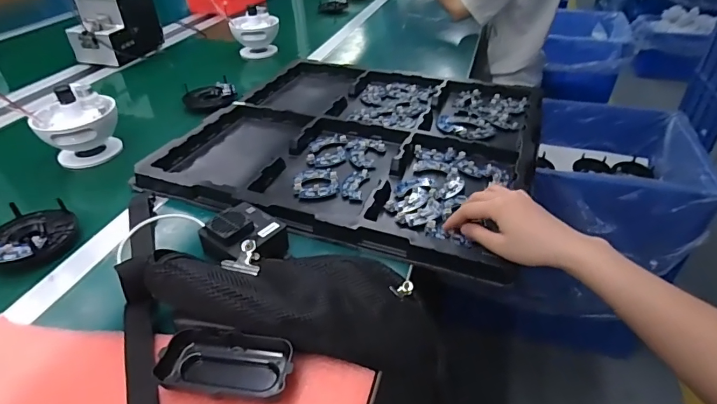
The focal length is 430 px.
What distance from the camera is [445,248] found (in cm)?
47.8

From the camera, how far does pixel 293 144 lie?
675 mm

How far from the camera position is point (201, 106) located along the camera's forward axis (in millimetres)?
834

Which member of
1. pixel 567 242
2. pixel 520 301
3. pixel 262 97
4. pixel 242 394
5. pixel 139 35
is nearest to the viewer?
pixel 242 394

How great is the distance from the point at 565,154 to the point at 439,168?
830 mm

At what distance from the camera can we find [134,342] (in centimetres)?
39.5

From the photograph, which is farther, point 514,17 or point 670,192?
point 514,17

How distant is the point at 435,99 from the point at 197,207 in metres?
0.46

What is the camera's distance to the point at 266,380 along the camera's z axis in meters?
0.36

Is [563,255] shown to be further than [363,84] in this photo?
No

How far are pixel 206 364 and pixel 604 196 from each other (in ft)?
2.88

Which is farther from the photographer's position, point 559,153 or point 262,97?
point 559,153

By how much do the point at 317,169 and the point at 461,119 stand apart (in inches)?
11.26

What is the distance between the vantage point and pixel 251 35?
3.420ft

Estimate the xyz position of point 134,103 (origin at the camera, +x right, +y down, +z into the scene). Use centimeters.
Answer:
(-55.2, -24.4, 106.4)

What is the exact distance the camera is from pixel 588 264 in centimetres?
40.0

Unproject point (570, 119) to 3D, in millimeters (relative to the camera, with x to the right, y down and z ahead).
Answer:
(614, -239, 1247)

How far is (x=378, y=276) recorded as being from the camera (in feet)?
1.46

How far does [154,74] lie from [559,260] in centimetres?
107.7

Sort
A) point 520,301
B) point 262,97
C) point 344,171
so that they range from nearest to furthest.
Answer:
point 344,171 < point 262,97 < point 520,301

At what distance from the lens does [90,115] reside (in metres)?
0.67

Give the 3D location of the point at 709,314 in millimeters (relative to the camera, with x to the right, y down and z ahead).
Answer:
(280, 90, 343)

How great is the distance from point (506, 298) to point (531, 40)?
0.75m
